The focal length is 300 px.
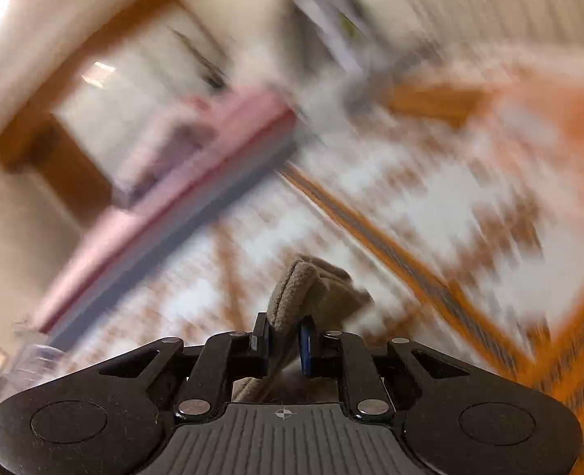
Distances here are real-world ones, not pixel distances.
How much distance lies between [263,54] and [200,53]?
2690mm

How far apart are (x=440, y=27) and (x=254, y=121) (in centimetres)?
83.6

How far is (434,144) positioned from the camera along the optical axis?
0.441 m

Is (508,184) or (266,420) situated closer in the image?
(266,420)

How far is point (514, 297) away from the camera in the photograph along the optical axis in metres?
0.205

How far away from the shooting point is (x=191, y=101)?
71.03 inches

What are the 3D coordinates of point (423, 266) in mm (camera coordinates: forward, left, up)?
(293, -137, -29)

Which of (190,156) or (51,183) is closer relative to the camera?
(190,156)

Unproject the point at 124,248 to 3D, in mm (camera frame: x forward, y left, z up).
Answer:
(1230, 765, -46)

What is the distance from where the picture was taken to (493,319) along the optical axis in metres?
0.205

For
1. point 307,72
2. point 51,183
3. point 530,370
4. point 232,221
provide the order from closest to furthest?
point 530,370, point 232,221, point 307,72, point 51,183

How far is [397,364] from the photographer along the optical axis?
7.7 cm

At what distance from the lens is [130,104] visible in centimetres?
323.0

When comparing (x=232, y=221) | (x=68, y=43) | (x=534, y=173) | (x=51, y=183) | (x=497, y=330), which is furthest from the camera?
(x=51, y=183)

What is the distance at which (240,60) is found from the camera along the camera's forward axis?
175.1 cm

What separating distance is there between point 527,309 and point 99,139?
435.3 centimetres

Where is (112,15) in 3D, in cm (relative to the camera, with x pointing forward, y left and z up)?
(259.6, 228.9, 291.1)

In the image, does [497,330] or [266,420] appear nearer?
[266,420]

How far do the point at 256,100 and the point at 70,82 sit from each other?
134.82 inches

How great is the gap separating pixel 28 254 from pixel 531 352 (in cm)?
413.8

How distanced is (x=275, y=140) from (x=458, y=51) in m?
0.821

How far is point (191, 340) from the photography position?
42.4 cm

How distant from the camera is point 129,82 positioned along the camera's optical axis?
122.73 inches
